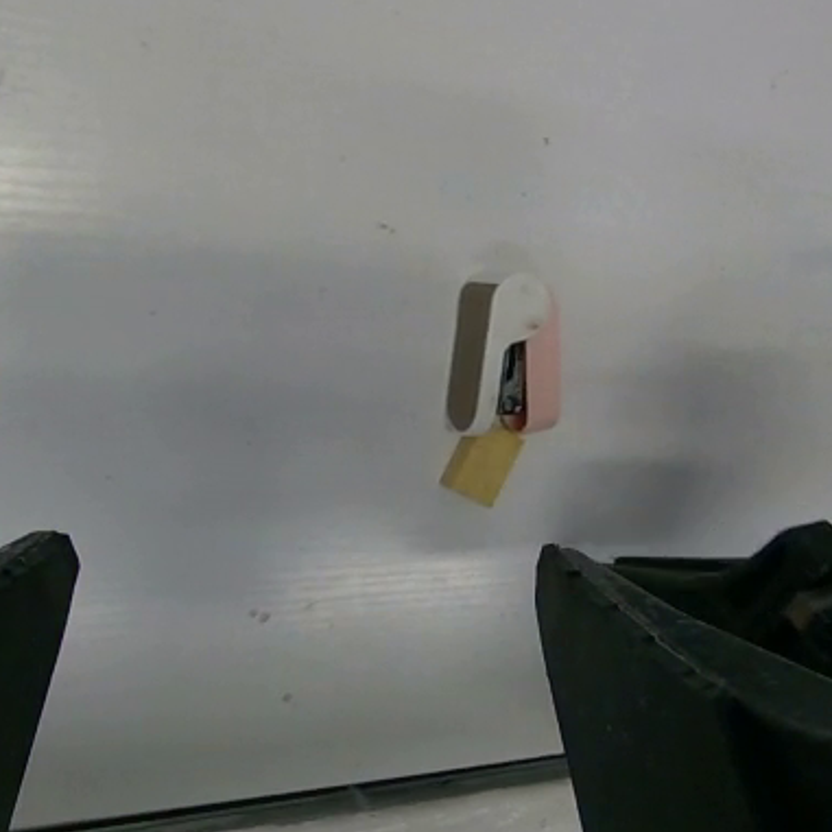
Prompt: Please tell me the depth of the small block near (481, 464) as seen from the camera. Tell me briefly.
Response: Approximately 35.5cm.

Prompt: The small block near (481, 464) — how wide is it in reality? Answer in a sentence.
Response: It measures about 2.5cm.

